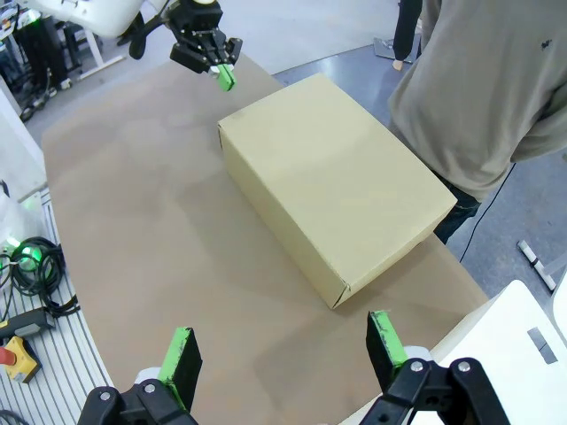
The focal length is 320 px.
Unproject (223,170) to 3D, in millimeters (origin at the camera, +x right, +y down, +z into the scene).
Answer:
(-105, -99, 600)

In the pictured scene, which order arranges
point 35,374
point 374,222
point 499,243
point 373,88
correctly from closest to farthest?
point 374,222
point 35,374
point 499,243
point 373,88

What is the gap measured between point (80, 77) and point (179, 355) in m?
2.817

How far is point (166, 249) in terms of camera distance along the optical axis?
540mm

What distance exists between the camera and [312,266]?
16.89 inches

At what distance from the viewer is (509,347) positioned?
0.314 meters

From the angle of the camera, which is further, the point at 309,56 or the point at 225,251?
the point at 309,56

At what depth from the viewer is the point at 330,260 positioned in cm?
37.6

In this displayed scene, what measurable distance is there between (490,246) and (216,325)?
1.153 meters

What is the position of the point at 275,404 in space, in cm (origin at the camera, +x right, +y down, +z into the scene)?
(-0.4, 25.3, 40.3)

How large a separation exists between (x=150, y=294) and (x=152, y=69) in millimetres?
676

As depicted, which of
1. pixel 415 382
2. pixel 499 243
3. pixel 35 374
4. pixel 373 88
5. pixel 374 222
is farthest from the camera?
pixel 373 88

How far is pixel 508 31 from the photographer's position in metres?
0.304

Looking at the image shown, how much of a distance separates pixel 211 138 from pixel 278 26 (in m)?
1.965

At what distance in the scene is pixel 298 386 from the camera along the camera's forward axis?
0.410 m

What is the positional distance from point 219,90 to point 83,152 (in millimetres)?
380

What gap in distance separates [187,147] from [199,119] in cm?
8.0

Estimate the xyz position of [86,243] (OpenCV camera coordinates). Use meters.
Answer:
(-0.389, 0.041, 0.574)

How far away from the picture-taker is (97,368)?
0.572 metres

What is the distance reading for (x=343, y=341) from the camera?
431 mm

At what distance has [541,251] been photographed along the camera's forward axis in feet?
3.522

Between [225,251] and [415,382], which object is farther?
[225,251]

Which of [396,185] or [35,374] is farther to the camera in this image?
[35,374]
